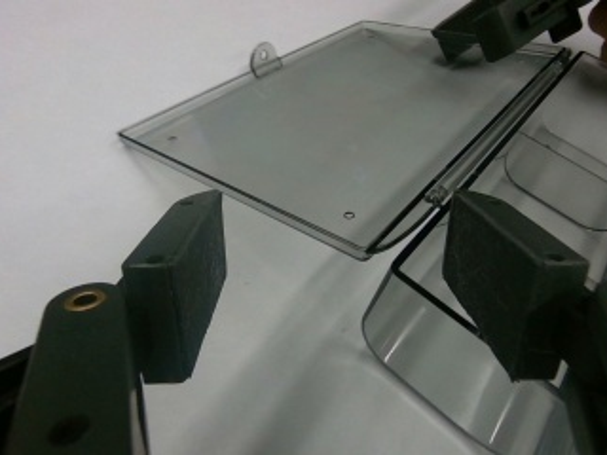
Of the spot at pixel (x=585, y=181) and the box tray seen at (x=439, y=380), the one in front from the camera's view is the box tray seen at (x=439, y=380).
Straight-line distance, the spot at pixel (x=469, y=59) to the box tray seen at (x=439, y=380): 23.7 centimetres.
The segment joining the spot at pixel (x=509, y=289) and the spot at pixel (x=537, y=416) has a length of 4.3 centimetres.
